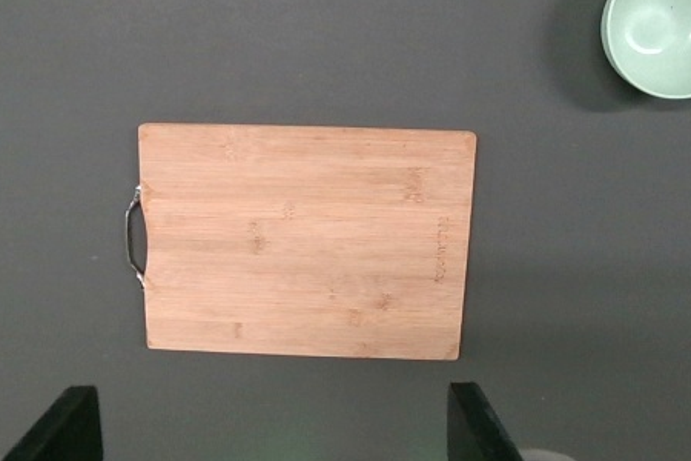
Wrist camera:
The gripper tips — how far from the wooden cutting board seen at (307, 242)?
Approximately 441 mm
